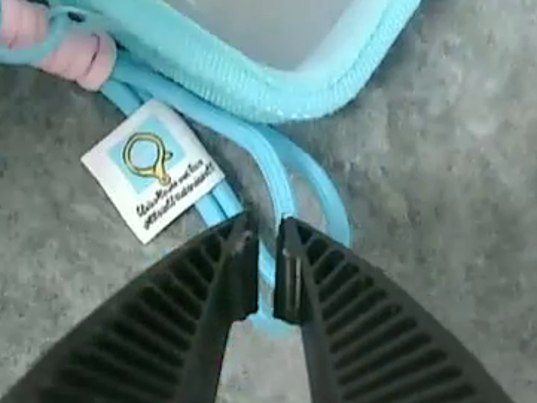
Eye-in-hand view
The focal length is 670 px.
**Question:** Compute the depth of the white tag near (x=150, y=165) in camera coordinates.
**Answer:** 0.185 meters

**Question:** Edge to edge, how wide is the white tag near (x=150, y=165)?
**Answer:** 0.028 meters

